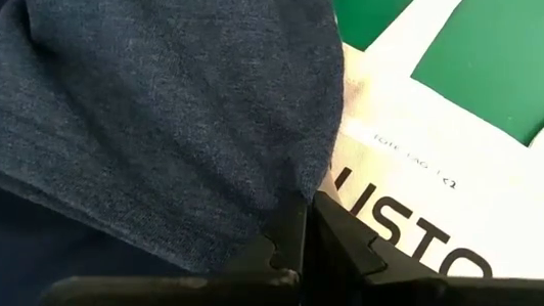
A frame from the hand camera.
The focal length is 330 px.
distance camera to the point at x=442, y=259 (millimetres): 200
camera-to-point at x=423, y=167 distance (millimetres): 213
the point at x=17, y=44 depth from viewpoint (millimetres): 147
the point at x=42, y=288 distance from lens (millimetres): 151
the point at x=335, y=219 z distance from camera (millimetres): 84
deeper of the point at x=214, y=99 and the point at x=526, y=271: point at x=526, y=271
